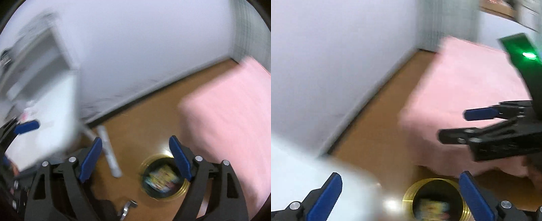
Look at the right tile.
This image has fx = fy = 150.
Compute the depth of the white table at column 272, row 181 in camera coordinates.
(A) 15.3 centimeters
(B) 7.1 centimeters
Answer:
A
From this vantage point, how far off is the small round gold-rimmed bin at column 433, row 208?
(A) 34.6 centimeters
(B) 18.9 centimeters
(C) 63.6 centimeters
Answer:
C
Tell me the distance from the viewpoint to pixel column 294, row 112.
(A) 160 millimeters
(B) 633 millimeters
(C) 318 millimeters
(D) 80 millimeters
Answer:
B
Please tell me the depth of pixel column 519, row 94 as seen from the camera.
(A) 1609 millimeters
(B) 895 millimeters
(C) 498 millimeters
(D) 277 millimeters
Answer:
B
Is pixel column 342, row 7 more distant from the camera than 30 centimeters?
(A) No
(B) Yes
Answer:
B
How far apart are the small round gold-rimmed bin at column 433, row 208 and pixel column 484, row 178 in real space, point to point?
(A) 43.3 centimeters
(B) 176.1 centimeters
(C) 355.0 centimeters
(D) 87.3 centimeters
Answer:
A
